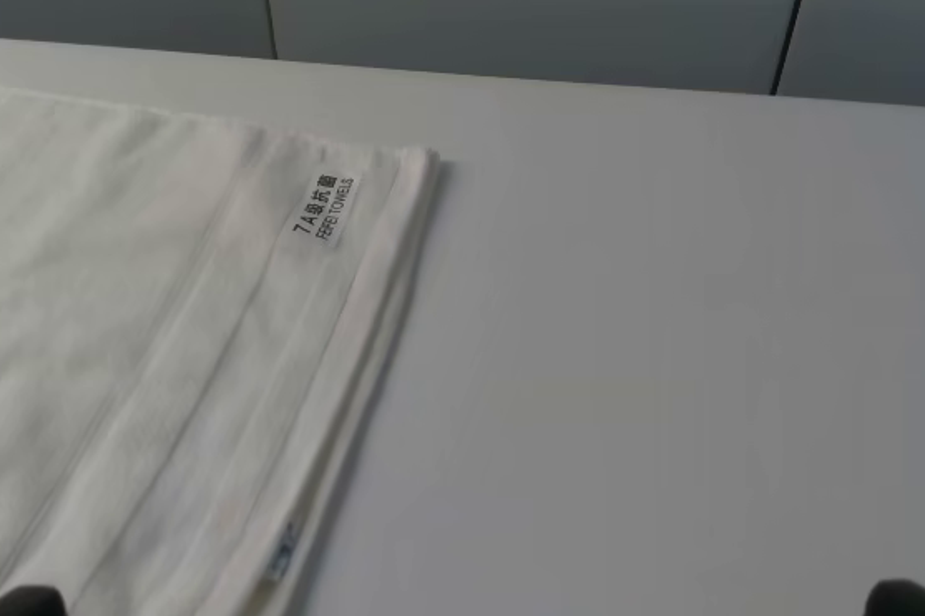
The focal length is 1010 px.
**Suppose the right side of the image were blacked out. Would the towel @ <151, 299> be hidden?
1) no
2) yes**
1) no

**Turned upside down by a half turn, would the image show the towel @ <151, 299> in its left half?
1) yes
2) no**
2) no

